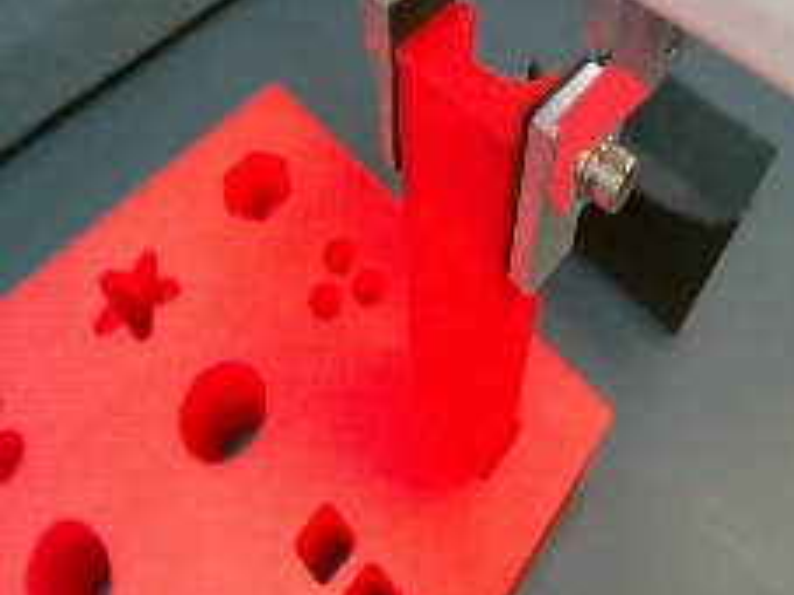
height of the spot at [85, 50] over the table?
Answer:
Its height is 1.8 cm.
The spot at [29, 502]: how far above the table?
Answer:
It's 4.9 cm up.
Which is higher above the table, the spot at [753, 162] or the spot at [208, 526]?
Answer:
The spot at [208, 526] is higher.
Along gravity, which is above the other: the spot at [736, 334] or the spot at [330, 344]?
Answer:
The spot at [330, 344] is higher.
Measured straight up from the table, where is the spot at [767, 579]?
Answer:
It's 0.0 cm up.
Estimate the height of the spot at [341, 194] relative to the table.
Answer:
Its height is 4.9 cm.
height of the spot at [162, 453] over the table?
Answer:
Its height is 4.8 cm.
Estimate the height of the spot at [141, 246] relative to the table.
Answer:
It's 5.0 cm up.
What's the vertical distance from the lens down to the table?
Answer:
It's 25.0 cm up.
